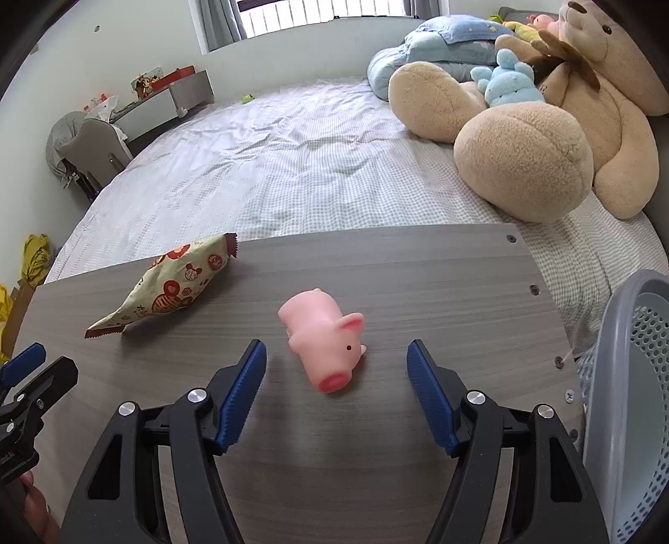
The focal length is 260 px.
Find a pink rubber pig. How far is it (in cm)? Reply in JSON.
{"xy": [324, 337], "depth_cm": 10.2}
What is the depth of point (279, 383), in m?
0.12
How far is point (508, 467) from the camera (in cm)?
7.9
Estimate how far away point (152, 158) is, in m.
0.74
